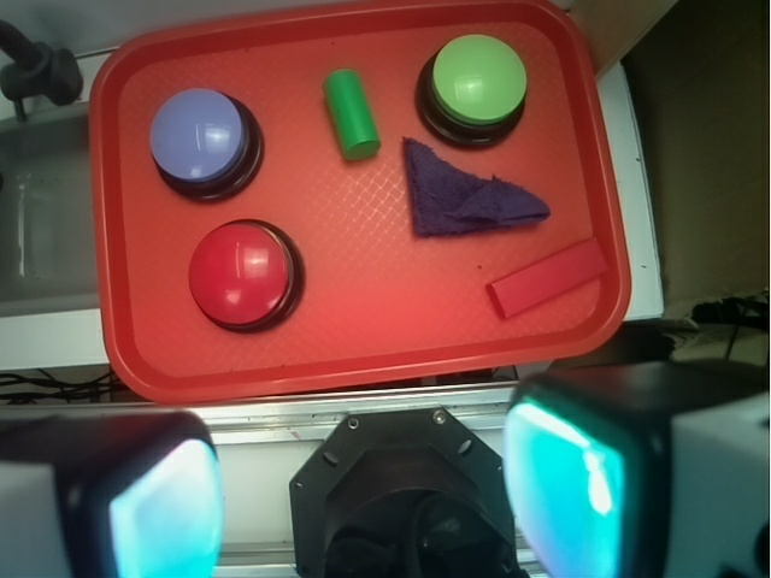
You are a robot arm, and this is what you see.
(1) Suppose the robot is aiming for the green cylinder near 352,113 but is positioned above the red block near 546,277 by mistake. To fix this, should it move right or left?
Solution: left
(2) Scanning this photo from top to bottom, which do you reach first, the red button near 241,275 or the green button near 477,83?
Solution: the green button
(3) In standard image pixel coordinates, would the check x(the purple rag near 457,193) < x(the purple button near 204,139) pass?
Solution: no
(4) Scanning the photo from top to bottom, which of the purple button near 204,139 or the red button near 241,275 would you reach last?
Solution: the red button
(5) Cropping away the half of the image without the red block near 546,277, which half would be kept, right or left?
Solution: right
